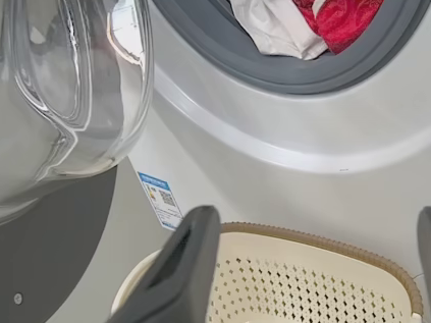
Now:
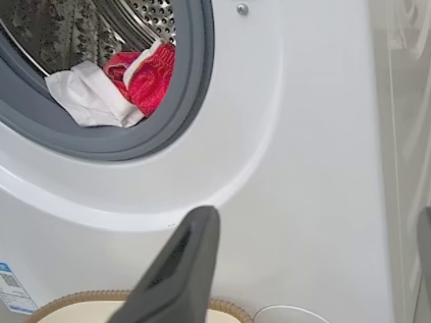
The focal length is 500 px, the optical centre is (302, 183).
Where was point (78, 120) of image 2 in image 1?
[260, 47]
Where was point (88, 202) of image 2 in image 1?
[257, 133]
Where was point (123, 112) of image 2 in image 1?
[306, 43]
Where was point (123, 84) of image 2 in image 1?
[311, 12]
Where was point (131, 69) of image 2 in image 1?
out of view
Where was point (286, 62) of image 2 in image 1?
out of view
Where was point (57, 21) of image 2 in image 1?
out of view
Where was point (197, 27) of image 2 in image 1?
out of view
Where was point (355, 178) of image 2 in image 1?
out of view
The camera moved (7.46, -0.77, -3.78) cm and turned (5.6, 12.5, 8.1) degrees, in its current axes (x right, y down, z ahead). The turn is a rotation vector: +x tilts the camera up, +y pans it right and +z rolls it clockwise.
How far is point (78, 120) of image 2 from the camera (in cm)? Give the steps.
In image 1: (260, 47)
Lens distortion: small
Corrected for the turn = (260, 47) rotated by (-5.6, -12.5, -8.1) degrees = (133, 108)
Parallax in x = 133 - 78 = 55 px
Pixels from centre = 133 - 302 = -169 px
Depth = (focal length * move right - pixels from centre * move ahead) / parallax = (500 * 7.46 - (-169) * (-3.78)) / 55 = (3730 - 638.82) / 55 = 3091.18 / 55 = 56.2 cm
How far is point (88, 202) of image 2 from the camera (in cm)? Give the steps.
In image 1: (257, 133)
Lens distortion: small
Corrected for the turn = (257, 133) rotated by (-5.6, -12.5, -8.1) degrees = (140, 196)
Parallax in x = 140 - 88 = 52 px
Pixels from centre = 140 - 302 = -162 px
Depth = (focal length * move right - pixels from centre * move ahead) / parallax = (500 * 7.46 - (-162) * (-3.78)) / 52 = (3730 - 612.36) / 52 = 3117.64 / 52 = 60.0 cm
